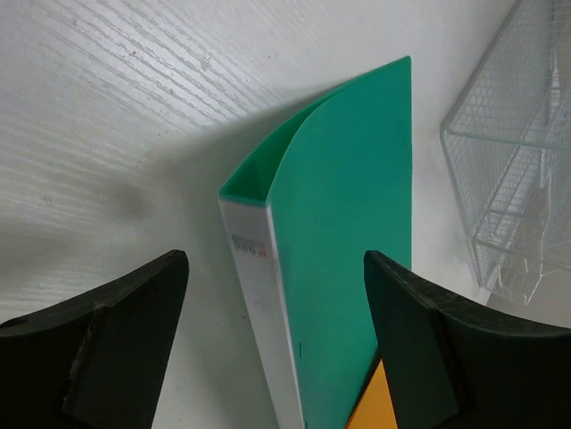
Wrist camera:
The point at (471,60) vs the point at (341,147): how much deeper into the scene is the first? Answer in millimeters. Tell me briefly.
Just about 138 millimeters.
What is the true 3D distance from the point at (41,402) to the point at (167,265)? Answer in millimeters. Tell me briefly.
I'd say 62 millimeters.
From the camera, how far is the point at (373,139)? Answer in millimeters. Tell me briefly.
Estimated at 249 millimeters.
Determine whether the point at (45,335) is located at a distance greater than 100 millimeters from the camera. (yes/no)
no
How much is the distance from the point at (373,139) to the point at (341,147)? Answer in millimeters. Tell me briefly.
About 45 millimeters apart.
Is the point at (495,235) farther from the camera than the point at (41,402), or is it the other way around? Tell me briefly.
The point at (495,235) is deeper.
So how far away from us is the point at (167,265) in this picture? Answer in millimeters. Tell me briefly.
Maybe 124 millimeters.
